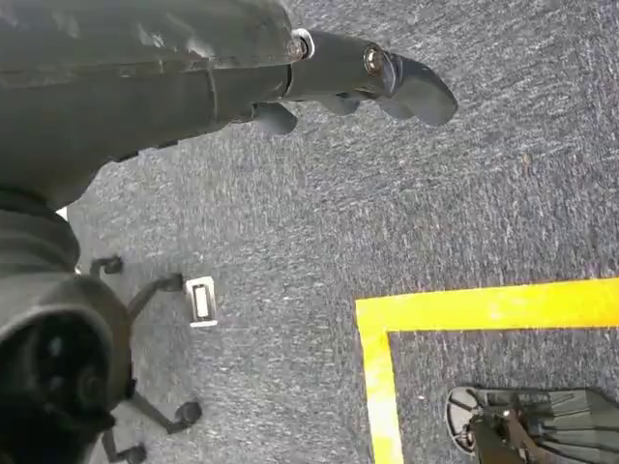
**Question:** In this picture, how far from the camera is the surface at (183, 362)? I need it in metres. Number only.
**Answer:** 1.147

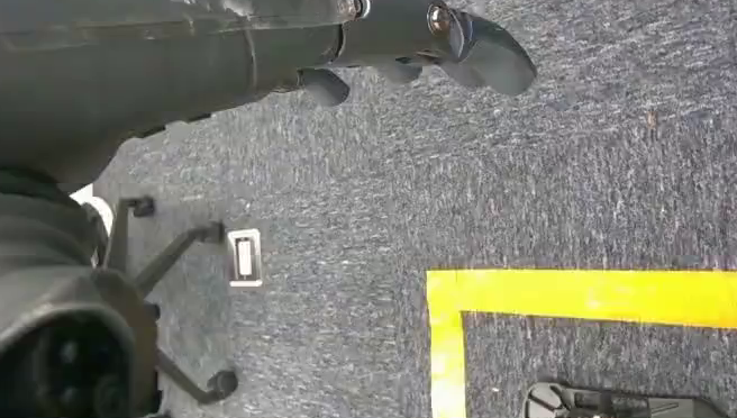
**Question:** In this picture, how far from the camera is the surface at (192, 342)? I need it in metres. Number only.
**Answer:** 1.235

